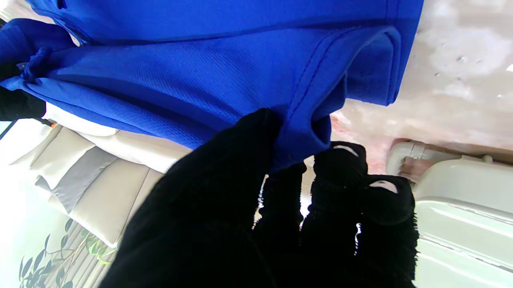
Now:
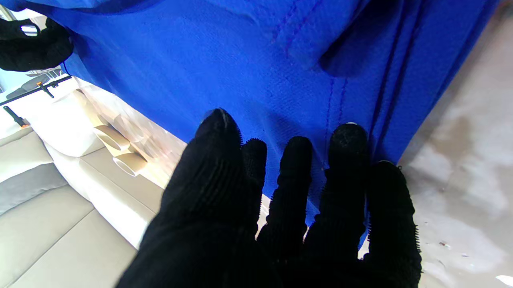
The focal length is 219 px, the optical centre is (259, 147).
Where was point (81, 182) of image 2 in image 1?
[127, 152]
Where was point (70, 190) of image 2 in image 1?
[122, 161]
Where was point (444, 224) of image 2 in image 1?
[455, 35]
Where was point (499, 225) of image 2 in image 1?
[499, 12]
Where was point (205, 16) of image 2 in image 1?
out of view
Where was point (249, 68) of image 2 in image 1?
out of view
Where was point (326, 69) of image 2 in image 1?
moved
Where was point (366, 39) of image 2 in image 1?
moved
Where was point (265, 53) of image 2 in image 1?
out of view
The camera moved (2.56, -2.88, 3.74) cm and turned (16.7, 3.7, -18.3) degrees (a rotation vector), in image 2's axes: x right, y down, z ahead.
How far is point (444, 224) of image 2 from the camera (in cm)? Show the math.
Same point in image 1: (455, 35)
Lens distortion: small
With the camera's turn undone = (455, 35) rotated by (-16.7, -3.7, 18.3) degrees = (434, 165)
Parallax in y = 165 - 224 = -59 px
Pixels from centre = 165 - 147 = 18 px
Depth = (focal length · move down - pixels from centre · move ahead) / parallax = (219 · (-2.88) - 18 · 3.74) / (-59) = (-630.72 - 67.32) / (-59) = -698.04 / (-59) = 11.8 cm
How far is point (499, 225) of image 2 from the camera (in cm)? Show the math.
Same point in image 1: (499, 12)
Lens distortion: too large to triangulate
Estimated depth ≈ 9.5 cm
